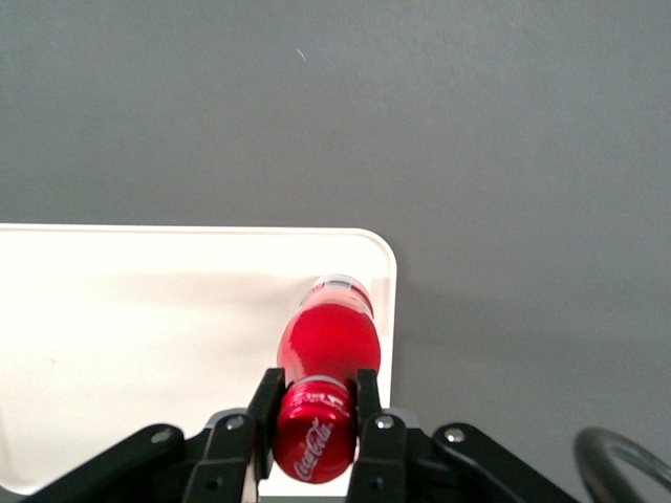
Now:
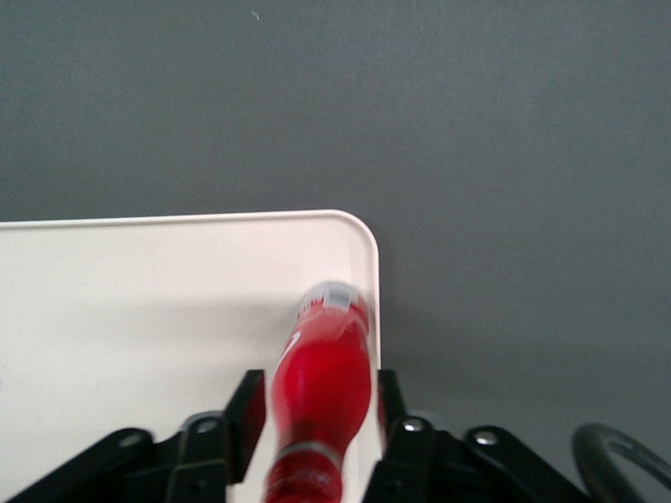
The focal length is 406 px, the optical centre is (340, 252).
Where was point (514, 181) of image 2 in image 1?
[514, 212]
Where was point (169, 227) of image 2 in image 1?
[211, 237]
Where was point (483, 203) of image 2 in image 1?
[487, 230]
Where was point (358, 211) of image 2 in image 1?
[378, 230]
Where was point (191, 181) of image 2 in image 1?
[233, 198]
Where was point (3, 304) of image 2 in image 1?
[59, 296]
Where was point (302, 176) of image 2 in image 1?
[332, 198]
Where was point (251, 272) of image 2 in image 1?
[282, 279]
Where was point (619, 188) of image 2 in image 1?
[603, 222]
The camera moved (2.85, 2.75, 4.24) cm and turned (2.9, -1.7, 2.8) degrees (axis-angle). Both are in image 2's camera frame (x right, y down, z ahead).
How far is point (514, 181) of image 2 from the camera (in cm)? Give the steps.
Match in image 1: (514, 212)
Lens distortion: small
With the camera's turn undone = (514, 212) rotated by (-2.9, 1.7, -2.8) degrees = (526, 223)
Shift in y = 223 - 181 = 42 px
Pixels from centre = 223 - 252 = -29 px
Depth = (focal length × move down - pixels from centre × move ahead) / shift = (406 × 2.75 - (-29) × 4.24) / 42 = (1116.5 - (-122.96)) / 42 = 1239.46 / 42 = 29.5 cm
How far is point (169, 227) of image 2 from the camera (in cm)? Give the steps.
Match in image 1: (211, 237)
Lens distortion: small
With the camera's turn undone = (211, 237) rotated by (-2.9, 1.7, -2.8) degrees = (224, 264)
Shift in x = 224 - 169 = 55 px
Pixels from centre = 224 - 340 = -116 px
Depth = (focal length × move right - pixels from centre × move ahead) / shift = (406 × 2.85 - (-116) × 4.24) / 55 = (1157.1 - (-491.84)) / 55 = 1648.94 / 55 = 30.0 cm
